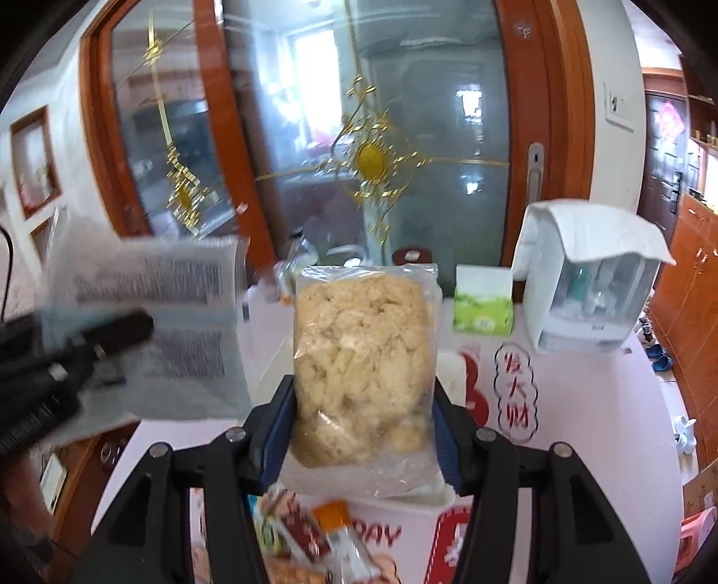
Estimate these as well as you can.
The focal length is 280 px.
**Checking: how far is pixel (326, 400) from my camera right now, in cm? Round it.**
roughly 10 centimetres

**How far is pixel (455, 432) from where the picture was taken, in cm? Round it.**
roughly 8 centimetres

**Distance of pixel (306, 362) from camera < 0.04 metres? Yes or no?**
no

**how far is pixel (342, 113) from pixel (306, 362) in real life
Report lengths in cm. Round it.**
roughly 56 centimetres

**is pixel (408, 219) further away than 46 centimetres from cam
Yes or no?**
yes

